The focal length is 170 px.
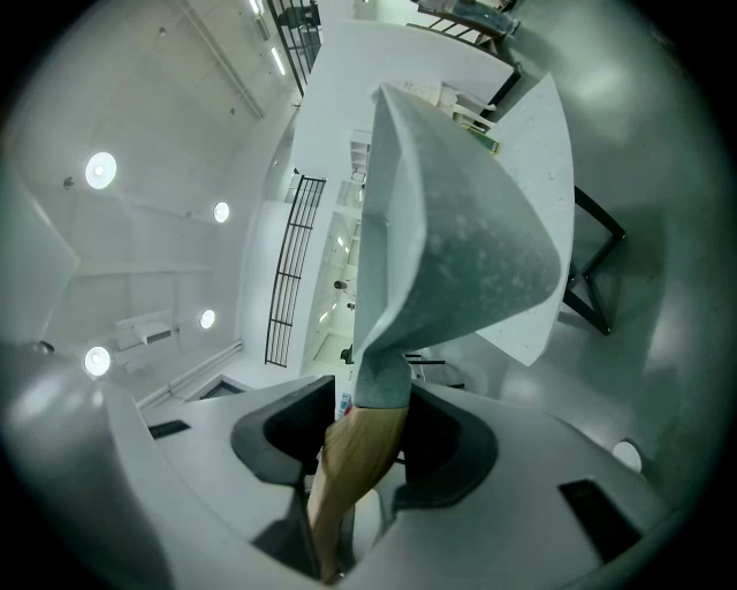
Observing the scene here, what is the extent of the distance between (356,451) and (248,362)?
6291 mm

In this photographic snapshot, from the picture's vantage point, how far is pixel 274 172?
406.2 centimetres

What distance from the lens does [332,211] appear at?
426.9 cm

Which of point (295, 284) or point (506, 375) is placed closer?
point (506, 375)

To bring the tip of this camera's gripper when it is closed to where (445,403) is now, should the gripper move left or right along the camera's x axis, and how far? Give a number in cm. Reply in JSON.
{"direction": "right", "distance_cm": 4.0}

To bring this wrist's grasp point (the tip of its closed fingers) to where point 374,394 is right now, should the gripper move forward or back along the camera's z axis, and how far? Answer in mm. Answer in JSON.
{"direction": "back", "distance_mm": 34}

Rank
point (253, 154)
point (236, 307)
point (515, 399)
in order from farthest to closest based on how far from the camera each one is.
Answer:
point (236, 307) → point (253, 154) → point (515, 399)

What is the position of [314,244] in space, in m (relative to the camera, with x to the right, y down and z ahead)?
(-1.419, -1.335, 4.460)

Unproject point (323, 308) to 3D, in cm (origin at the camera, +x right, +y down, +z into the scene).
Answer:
(-153.0, 46.2, 580.9)

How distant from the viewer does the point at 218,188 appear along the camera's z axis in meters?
3.393

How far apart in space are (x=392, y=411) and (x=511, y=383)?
1432 mm

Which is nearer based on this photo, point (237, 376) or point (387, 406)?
point (387, 406)

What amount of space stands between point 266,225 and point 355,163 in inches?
118.68

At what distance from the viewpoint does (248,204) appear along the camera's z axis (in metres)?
3.936

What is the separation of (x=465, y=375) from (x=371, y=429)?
1.752 m

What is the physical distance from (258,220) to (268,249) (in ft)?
3.042

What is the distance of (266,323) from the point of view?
4838 mm

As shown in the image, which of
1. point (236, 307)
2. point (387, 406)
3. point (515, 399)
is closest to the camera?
point (387, 406)

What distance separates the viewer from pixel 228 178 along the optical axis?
3.442m

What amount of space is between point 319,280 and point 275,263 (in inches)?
52.93

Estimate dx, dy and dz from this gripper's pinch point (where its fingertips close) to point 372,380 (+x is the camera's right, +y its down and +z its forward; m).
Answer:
(0.009, -0.014, -0.032)

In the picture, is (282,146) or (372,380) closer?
(372,380)

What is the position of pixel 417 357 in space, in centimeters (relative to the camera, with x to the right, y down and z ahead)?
(72.9, 93.1, 243.4)

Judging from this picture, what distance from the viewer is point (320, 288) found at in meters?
5.049

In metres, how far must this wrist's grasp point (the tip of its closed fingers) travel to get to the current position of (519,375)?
1.394

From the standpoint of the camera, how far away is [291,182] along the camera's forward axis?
4208 mm

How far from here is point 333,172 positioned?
139.61 inches
